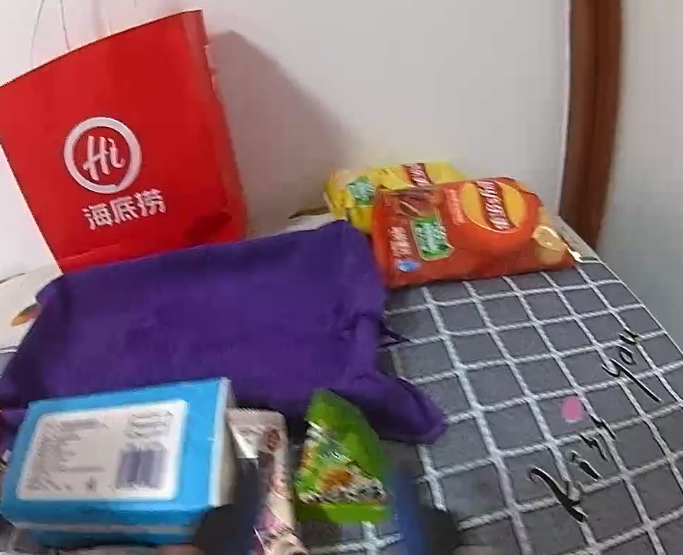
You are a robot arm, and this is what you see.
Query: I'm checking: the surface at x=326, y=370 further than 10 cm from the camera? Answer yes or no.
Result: yes
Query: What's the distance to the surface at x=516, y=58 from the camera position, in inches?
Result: 20.0
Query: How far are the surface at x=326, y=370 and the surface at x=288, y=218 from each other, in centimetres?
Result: 27.6
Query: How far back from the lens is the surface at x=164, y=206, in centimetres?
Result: 43.0
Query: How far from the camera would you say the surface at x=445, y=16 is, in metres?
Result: 0.470
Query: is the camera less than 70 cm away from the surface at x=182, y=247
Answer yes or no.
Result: yes
